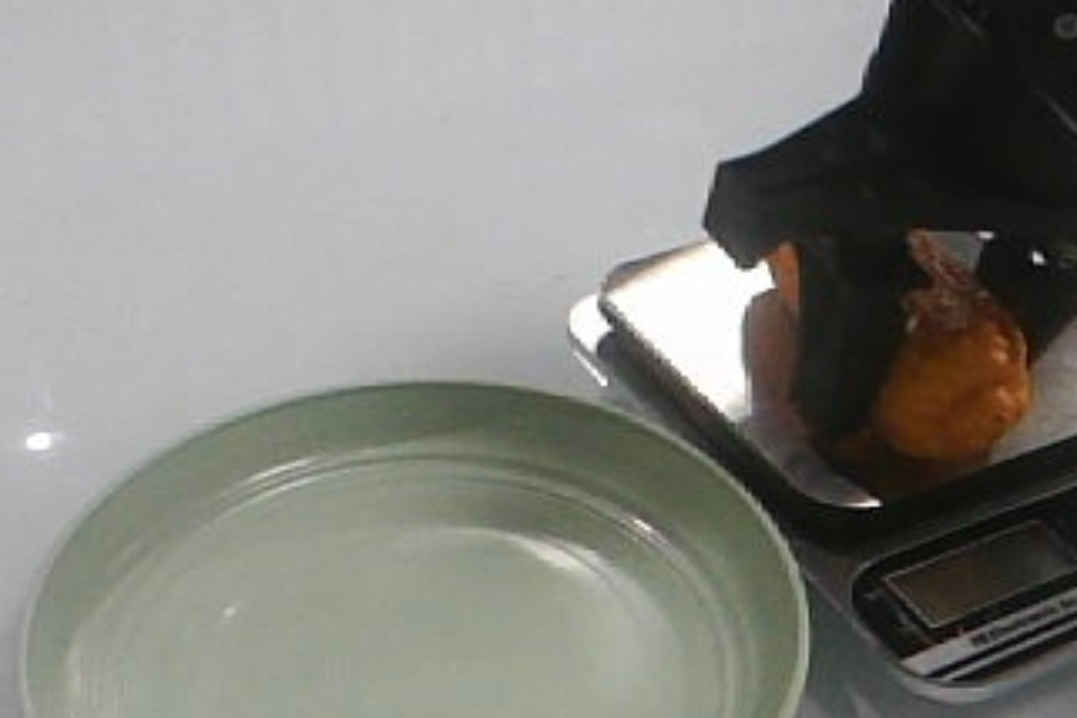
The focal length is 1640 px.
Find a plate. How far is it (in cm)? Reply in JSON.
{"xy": [360, 582], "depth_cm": 45.7}
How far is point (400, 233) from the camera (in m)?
0.624
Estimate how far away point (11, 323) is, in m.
0.567
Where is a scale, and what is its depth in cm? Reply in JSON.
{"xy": [988, 572], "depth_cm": 44.4}
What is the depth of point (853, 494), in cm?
44.7
